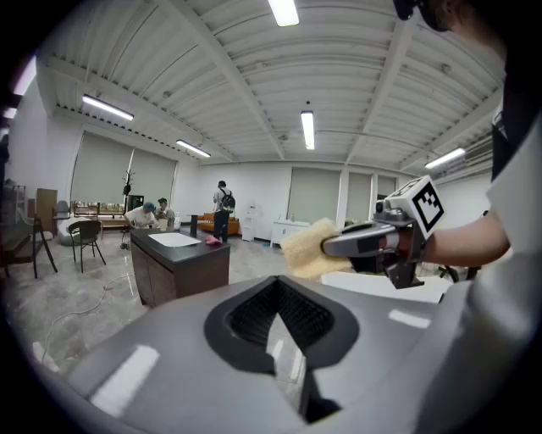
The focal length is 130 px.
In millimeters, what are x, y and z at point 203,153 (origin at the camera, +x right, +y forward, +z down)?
(-2143, 3377, -1870)

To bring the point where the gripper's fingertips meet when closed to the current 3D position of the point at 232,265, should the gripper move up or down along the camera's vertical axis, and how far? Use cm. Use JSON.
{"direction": "down", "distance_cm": 86.5}

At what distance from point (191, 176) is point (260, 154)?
322.5 cm

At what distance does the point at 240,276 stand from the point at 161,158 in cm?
498.3

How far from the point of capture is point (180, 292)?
0.533 m

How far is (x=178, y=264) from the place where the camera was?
51.7 cm

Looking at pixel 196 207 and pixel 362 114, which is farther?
pixel 196 207

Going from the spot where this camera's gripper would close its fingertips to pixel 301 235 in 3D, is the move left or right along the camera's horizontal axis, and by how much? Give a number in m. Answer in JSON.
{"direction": "right", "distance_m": 0.034}

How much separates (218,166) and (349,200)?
5001 mm

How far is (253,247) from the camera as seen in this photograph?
3408mm

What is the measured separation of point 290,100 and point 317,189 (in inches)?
104.80

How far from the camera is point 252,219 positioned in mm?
4056

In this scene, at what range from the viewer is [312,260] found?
188 mm

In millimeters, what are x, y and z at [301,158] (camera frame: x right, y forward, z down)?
(824, 3644, -1739)

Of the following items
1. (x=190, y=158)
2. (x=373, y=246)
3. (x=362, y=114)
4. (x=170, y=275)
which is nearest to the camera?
(x=373, y=246)

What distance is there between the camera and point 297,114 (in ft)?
6.579

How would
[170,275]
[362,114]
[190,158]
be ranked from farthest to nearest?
[190,158] → [362,114] → [170,275]

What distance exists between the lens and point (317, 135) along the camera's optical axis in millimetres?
2601

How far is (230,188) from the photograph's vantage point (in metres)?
4.597

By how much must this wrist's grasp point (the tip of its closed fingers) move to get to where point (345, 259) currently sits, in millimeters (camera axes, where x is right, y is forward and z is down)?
(101, 65, 15)

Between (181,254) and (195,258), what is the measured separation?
7.8 centimetres

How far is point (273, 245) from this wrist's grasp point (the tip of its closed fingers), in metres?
3.770

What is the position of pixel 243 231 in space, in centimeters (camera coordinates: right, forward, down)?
(-99.3, 405.8, 54.7)

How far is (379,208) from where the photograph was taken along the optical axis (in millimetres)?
197

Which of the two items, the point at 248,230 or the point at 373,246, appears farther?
the point at 248,230

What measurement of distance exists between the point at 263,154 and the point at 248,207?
1.833 m

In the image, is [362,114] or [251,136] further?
[251,136]
